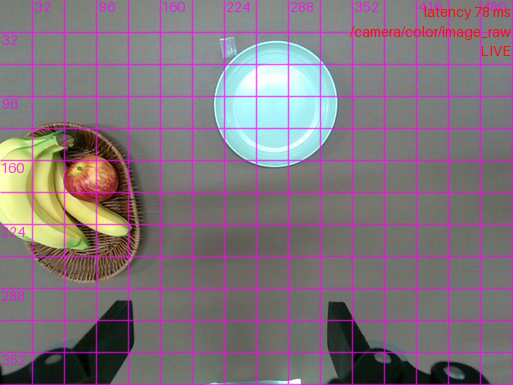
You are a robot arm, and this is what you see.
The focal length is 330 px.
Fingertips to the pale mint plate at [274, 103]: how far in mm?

about 431 mm

